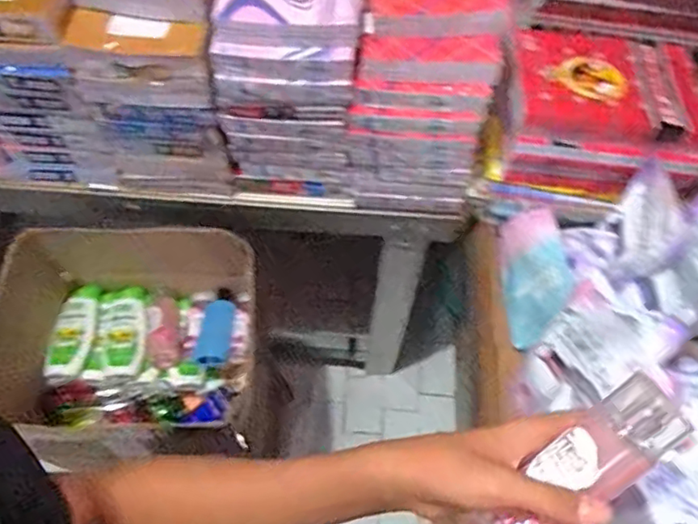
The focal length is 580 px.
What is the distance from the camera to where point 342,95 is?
700mm

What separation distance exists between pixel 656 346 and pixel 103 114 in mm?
723

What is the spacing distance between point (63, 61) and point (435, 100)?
44.2cm

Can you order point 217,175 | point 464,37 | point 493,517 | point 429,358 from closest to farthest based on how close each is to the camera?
point 493,517
point 464,37
point 217,175
point 429,358

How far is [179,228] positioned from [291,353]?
0.578m

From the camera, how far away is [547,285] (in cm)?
73.7

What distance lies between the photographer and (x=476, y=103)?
708 millimetres

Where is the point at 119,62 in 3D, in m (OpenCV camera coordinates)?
(-0.266, -0.230, 0.674)

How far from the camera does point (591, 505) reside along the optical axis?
33.2 cm

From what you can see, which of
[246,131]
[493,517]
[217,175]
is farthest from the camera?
[217,175]

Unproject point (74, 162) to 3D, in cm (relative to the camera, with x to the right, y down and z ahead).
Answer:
(-39.5, -14.4, 84.0)

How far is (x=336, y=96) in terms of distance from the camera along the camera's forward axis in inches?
27.60

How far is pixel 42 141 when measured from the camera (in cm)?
81.3

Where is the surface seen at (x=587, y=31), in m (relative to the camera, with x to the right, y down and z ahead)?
(0.336, -0.324, 0.821)

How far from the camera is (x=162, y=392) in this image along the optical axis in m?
0.962

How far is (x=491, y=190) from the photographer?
2.677 feet

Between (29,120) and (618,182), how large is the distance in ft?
2.617

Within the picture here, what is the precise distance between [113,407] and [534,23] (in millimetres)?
865

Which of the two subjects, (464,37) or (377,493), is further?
(464,37)

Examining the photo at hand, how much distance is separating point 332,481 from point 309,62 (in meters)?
0.470

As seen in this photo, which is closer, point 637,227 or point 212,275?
point 637,227

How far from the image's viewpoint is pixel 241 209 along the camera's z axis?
35.27 inches
